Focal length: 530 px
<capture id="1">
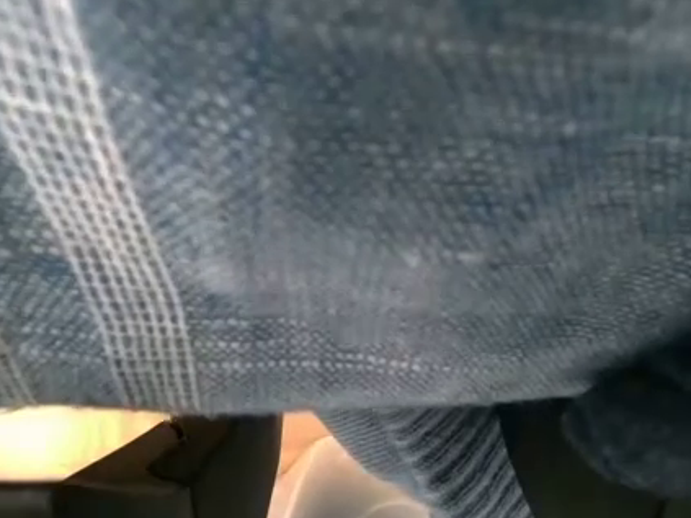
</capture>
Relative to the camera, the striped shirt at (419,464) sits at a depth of 0.091m.
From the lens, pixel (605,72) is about 0.044m away.
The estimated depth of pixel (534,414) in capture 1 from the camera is 0.087m.
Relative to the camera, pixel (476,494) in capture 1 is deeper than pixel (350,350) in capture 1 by 0.035m.
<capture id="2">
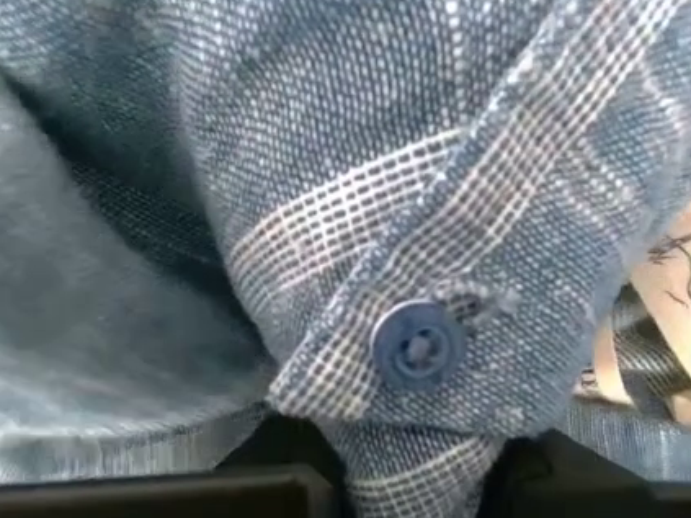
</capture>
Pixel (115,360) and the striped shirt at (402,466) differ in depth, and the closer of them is the striped shirt at (402,466).
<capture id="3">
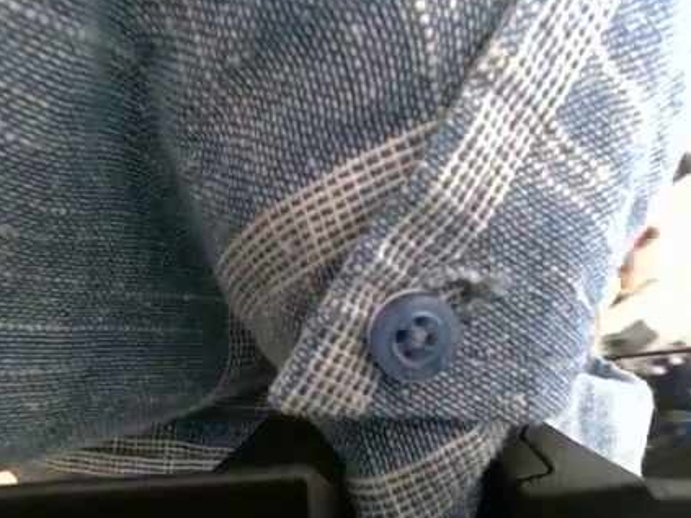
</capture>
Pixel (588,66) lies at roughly 0.064m from the camera.
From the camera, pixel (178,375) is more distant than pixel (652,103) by 0.025m.
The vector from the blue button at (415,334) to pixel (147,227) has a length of 0.046m.
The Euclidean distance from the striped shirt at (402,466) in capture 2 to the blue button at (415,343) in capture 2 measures 0.016m.
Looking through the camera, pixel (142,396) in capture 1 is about 0.063m away.
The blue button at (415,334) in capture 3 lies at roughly 0.065m from the camera.
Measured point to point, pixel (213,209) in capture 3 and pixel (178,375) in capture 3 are 0.035m apart.
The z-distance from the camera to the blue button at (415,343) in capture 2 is 0.063m.
